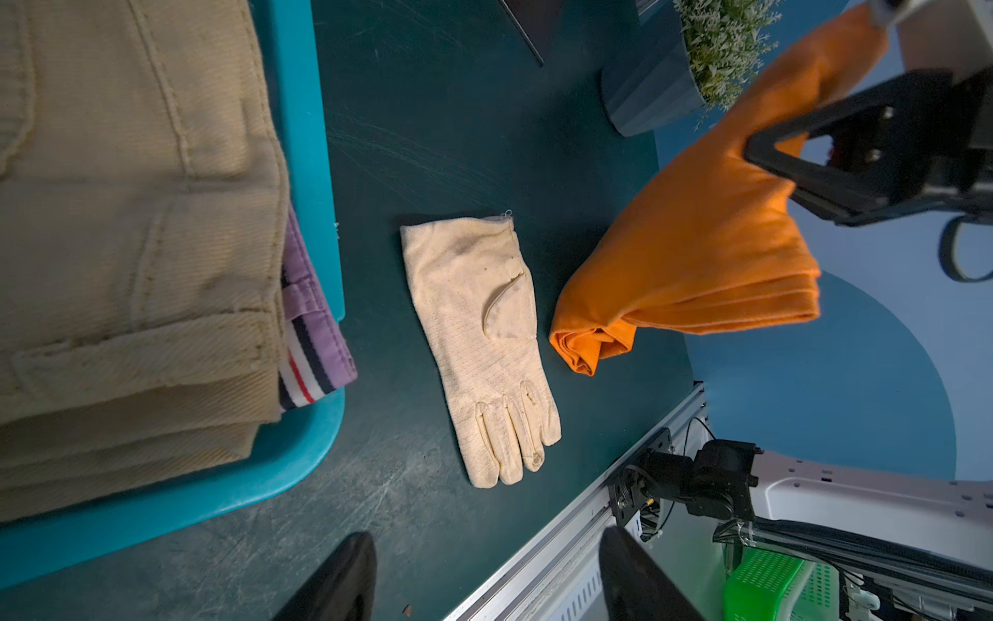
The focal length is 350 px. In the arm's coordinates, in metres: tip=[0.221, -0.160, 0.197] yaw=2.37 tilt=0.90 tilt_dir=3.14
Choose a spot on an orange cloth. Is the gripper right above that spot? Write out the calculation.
Orange cloth: pixel (701, 264)
Where the gripper would land: (308, 422)
Gap right in the picture ≈ 0.222 m
Gap up in the picture ≈ 0.104 m
Picture right, in the arm's axes = (cos(yaw), sin(yaw)) = (cos(2.37), sin(2.37)) = (-0.717, 0.697)
Picture up, in the arm's axes = (-sin(yaw), cos(yaw)) = (-0.697, -0.717)
Move = gap right × picture right + gap up × picture up = 0.222 × (-0.717, 0.697) + 0.104 × (-0.697, -0.717) = (-0.232, 0.080) m
Goal = tip + move = (0.221, -0.160) + (-0.232, 0.080) = (-0.011, -0.080) m
Distance to move = √((-0.232)² + 0.080²) = 0.245 m
Lined up (within 0.02 m)? 0.245 ≥ 0.02, so no
